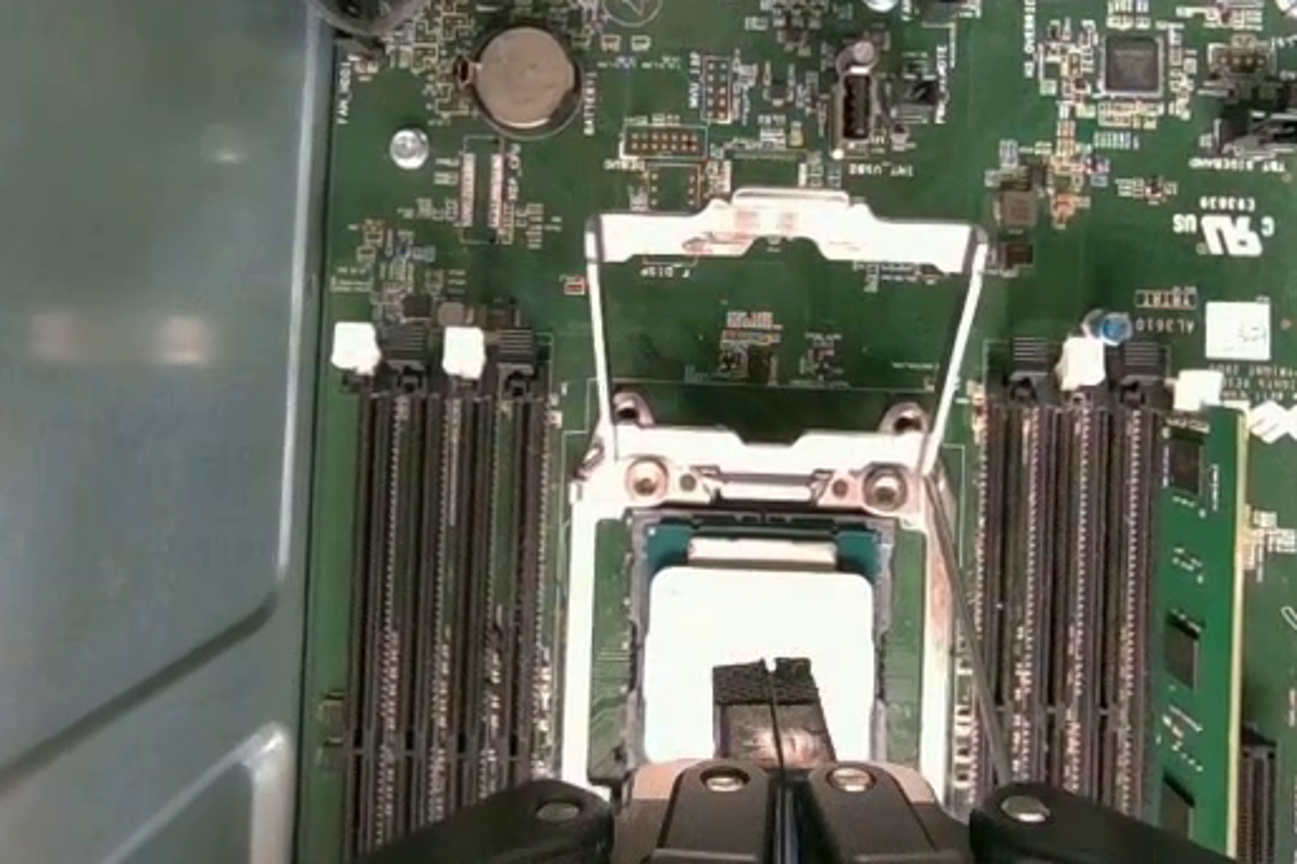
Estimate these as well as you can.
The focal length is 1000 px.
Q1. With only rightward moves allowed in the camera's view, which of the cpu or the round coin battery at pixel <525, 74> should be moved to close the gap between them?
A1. The round coin battery.

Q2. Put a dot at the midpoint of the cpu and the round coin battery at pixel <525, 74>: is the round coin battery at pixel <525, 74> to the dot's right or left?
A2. Left.

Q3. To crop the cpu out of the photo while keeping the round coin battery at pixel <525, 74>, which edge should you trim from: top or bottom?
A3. Bottom.

